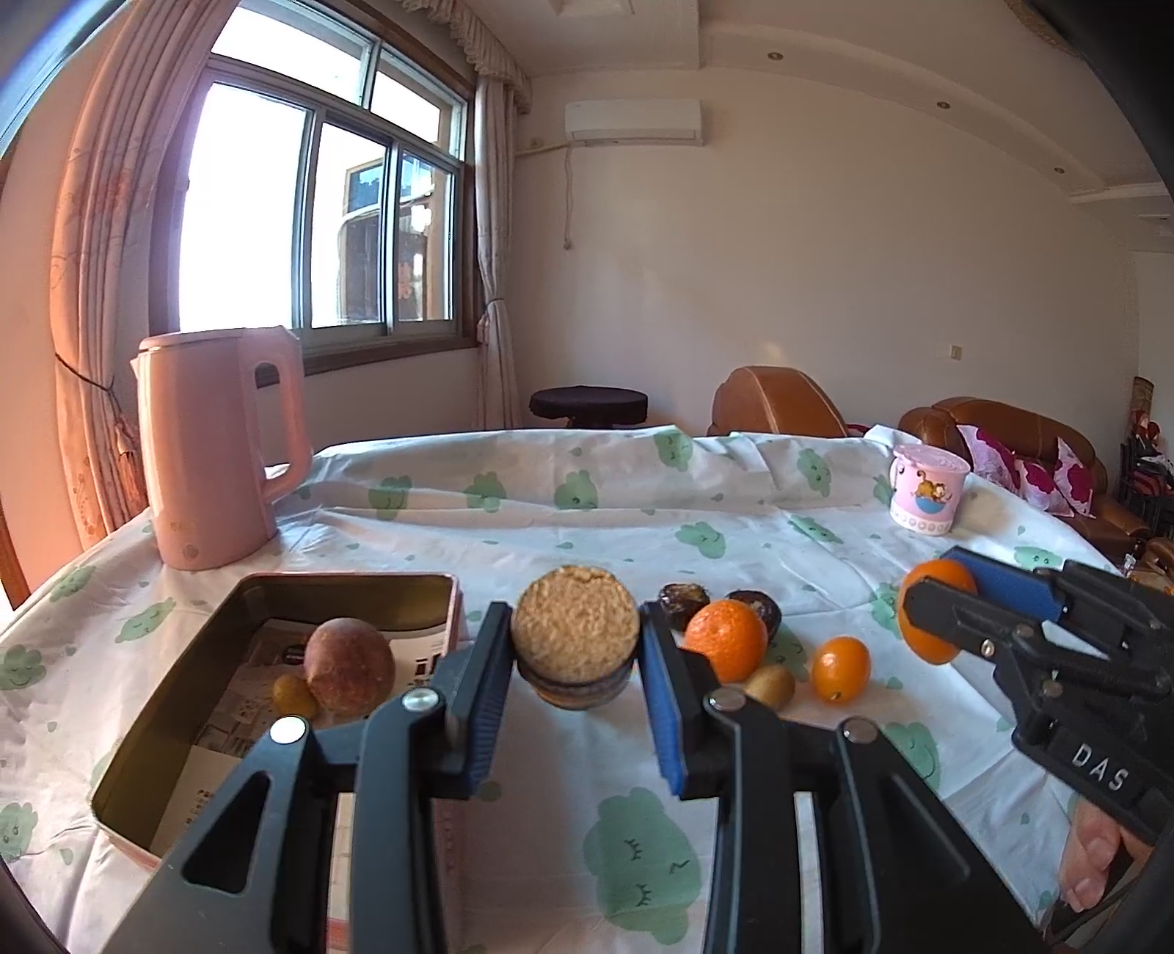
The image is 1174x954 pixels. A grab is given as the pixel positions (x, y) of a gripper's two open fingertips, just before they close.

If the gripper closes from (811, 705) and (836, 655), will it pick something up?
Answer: Yes

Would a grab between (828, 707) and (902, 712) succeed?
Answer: No

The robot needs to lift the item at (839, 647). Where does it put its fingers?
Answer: [[792, 664], [877, 700]]

